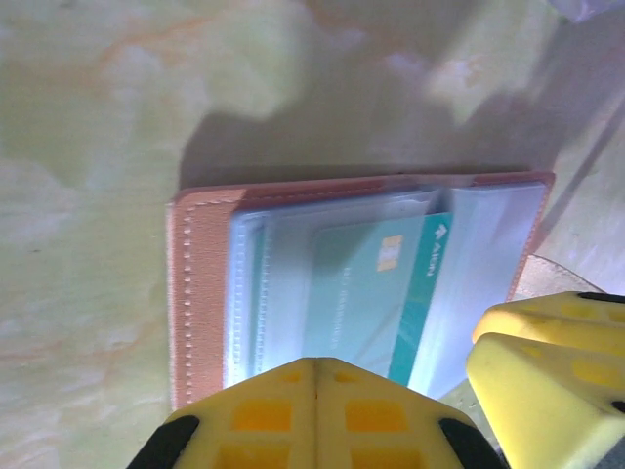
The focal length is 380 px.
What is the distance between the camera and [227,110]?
3.15 inches

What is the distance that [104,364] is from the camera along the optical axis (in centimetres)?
8.6

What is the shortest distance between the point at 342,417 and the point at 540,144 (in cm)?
14.7

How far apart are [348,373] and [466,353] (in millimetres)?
108

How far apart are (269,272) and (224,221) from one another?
0.016 m

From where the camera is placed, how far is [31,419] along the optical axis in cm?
8.2

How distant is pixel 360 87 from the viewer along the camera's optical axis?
97mm

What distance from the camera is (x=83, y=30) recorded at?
62mm

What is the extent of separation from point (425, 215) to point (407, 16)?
5.4 cm

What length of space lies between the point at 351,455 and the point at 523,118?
0.139 m

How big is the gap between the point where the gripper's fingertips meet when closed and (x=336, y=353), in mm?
21

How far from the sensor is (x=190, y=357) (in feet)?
0.310

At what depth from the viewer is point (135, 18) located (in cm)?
6.5

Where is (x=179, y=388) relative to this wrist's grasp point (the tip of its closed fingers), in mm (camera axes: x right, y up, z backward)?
(-35, -9, -2)

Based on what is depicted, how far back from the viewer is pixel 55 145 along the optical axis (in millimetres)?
66

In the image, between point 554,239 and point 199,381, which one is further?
point 554,239

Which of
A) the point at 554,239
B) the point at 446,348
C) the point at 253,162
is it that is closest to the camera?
the point at 253,162

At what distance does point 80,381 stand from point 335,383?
0.057 meters

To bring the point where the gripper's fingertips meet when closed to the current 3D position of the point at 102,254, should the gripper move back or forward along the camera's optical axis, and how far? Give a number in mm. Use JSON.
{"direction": "back", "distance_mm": 18}

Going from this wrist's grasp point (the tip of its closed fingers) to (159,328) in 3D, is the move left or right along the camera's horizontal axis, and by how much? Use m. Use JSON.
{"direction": "left", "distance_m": 0.037}

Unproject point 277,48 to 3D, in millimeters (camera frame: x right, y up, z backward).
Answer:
(-7, 40, -81)

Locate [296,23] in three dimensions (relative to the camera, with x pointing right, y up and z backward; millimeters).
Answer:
(-3, 45, -81)

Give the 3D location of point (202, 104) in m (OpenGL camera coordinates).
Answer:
(-0.022, 0.026, -0.077)

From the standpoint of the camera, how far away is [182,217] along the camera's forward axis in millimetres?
81

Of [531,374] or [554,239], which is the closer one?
[531,374]

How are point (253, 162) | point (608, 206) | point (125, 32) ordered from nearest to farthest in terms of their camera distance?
1. point (125, 32)
2. point (253, 162)
3. point (608, 206)

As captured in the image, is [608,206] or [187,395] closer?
[187,395]
